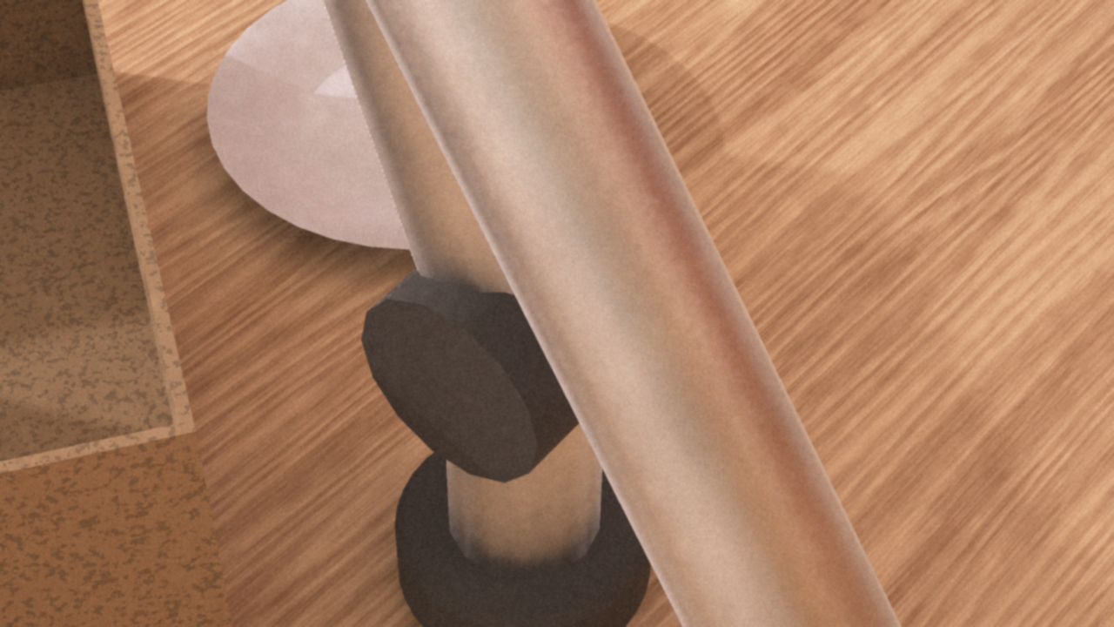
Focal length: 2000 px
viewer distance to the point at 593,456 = 77.0cm
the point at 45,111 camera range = 103.3cm
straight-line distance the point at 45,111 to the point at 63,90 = 1.8cm
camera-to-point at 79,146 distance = 101.5cm
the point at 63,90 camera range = 104.4cm
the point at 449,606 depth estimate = 79.5cm
